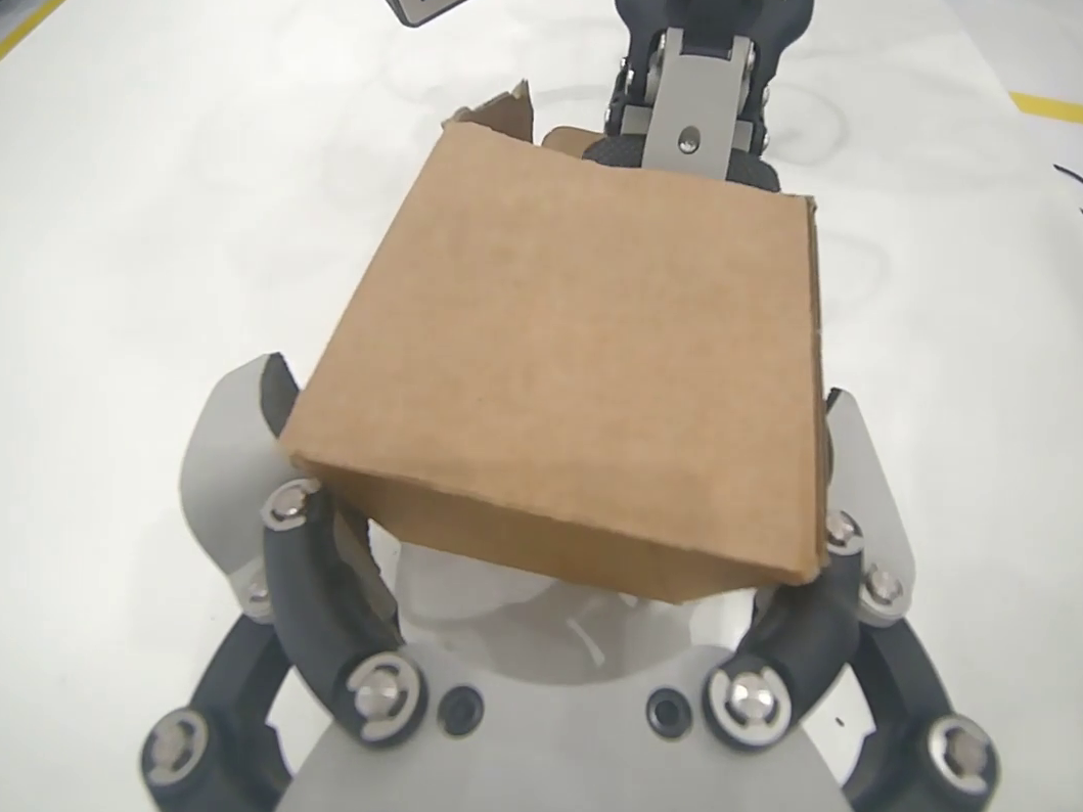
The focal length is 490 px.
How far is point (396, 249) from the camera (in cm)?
9.9
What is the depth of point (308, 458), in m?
0.08
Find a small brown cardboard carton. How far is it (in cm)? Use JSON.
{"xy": [570, 371], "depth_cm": 8.8}
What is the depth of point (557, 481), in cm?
7.7
